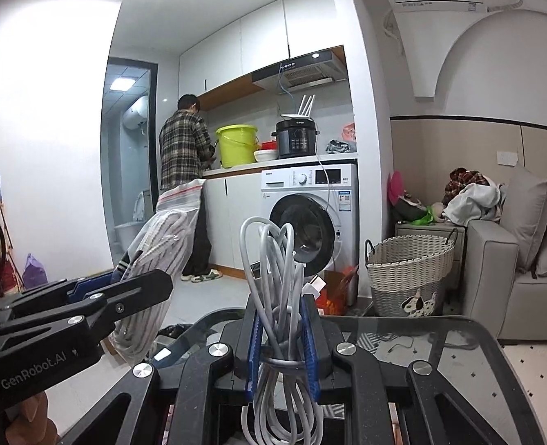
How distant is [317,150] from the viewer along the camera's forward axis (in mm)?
1539

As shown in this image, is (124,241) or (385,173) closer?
(385,173)

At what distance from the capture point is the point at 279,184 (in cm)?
149.0

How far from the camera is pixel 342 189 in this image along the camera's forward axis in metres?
1.278

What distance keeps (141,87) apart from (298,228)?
216.1cm

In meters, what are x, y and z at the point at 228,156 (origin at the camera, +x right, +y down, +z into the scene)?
(-0.342, -0.500, 1.831)

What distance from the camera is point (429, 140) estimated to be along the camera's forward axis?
142.4cm

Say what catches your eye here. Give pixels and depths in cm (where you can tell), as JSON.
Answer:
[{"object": "cable", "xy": [281, 325]}, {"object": "woven basket", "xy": [408, 272], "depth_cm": 93.1}, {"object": "glass table", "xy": [453, 327]}]

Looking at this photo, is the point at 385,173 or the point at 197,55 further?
the point at 197,55

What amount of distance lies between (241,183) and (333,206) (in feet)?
2.452

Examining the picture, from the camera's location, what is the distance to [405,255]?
1.224 m

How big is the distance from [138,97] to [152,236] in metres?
2.743

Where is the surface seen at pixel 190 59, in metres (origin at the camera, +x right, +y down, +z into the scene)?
(-0.867, -1.710, 2.108)

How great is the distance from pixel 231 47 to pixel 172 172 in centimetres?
123.3

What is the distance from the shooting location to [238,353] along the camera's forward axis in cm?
7.7

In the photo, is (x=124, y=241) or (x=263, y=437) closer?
(x=263, y=437)

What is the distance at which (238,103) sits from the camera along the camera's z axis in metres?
2.279

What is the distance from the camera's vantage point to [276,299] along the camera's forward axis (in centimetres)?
11.6
